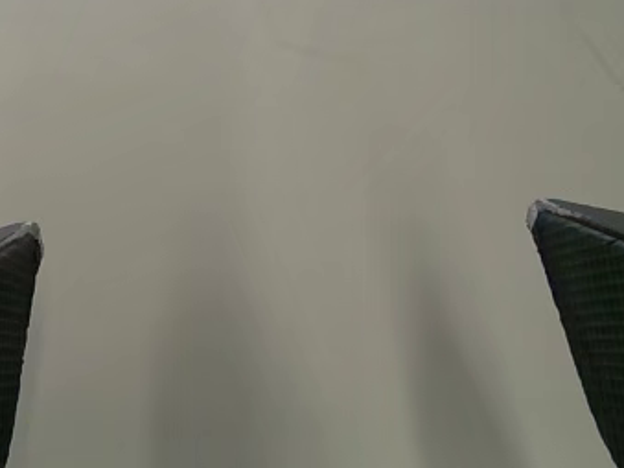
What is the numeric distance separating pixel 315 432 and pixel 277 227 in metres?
0.037

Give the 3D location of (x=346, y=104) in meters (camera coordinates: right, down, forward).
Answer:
(0.007, -0.027, 0.153)

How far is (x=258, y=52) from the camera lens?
0.156 metres

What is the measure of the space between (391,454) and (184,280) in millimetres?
45

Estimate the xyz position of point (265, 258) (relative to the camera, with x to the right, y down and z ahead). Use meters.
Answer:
(-0.009, 0.005, 0.135)

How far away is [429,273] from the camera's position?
13.9 cm

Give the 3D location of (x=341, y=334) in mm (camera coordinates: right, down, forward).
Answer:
(5, 18, 132)

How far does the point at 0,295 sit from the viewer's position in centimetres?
8.3

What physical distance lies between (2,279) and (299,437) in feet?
0.194

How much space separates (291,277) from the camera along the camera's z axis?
5.29 inches

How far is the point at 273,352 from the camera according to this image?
5.03 inches

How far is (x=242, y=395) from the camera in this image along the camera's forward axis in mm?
123

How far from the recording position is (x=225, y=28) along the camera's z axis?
0.158 m

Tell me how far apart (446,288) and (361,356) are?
2.1 centimetres

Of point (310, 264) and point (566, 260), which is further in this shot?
point (310, 264)

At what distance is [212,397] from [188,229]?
31 mm

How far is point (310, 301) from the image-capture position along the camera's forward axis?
0.436ft

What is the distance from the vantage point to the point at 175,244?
13.3 centimetres
